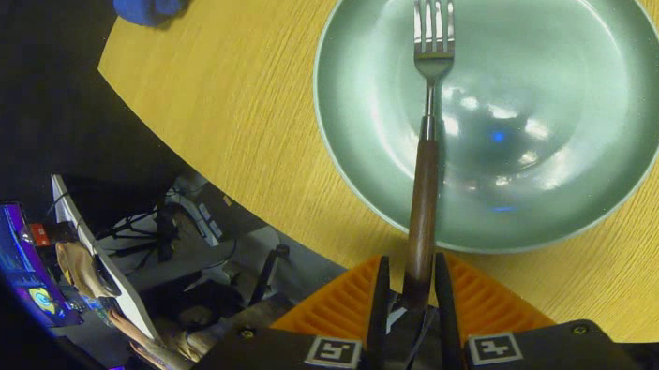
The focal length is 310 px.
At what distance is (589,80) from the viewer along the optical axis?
0.12m

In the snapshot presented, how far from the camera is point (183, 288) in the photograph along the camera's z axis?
3.651 feet

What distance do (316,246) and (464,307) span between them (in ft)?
0.49

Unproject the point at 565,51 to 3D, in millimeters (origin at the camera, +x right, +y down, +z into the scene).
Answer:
(139, -89, 127)

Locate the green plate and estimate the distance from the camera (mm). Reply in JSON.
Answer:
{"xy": [547, 70], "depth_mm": 136}

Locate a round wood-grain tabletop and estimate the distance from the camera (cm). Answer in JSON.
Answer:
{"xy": [247, 70], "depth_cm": 24.0}

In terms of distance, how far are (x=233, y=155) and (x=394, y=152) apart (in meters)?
0.14

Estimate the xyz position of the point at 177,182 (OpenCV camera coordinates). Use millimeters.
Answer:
(-875, 17, 1613)

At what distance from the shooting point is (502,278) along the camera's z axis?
0.575ft

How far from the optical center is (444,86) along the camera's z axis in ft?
0.55

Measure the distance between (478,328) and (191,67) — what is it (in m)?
0.33

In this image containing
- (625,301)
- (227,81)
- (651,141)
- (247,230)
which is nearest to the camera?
(651,141)

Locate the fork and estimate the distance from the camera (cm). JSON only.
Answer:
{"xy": [431, 98], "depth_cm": 16.1}

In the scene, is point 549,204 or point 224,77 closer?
point 549,204

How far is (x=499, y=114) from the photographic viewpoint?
15.6 cm

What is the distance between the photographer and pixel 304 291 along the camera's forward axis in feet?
4.24

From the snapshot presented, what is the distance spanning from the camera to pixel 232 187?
26.6cm

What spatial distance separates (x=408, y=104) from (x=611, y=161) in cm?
13.4

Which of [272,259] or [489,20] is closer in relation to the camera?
[489,20]

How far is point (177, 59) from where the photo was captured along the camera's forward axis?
0.28 meters
